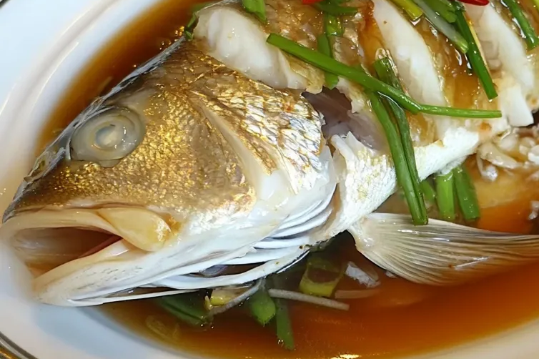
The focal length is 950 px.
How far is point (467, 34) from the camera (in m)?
0.399
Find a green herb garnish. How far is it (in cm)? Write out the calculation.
Position in the image: (372, 81)
Endpoints: (267, 40), (497, 117)
Apparent size = sqrt((497 - 267)^2 + (117 - 40)^2) = 243 px
Actual size: about 9.5 cm
Depth = focal length * actual size / apparent size = 950 * 9.5 / 243 = 37.1 cm
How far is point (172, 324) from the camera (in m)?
0.390
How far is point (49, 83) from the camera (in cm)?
44.5
